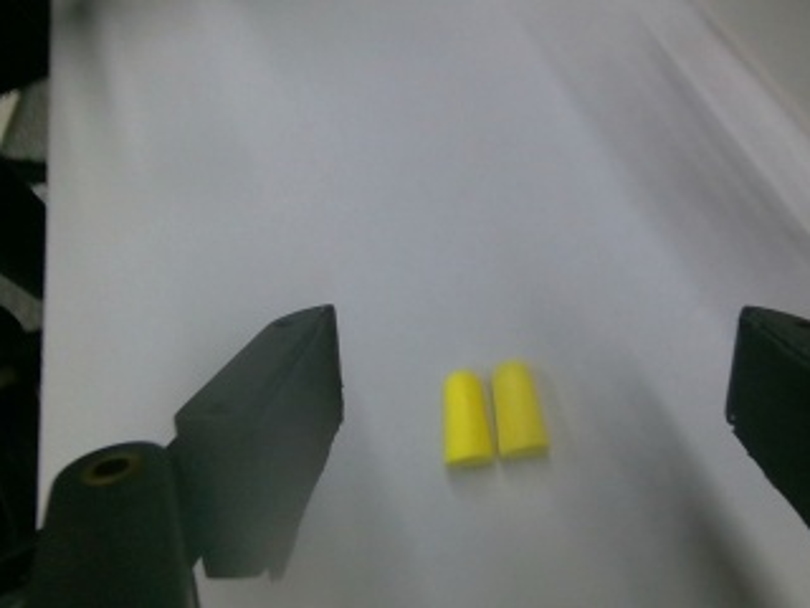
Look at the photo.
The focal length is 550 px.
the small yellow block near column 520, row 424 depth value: 5.4 inches
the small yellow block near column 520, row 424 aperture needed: 0.4 inches
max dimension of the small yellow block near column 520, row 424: 1.0 inches
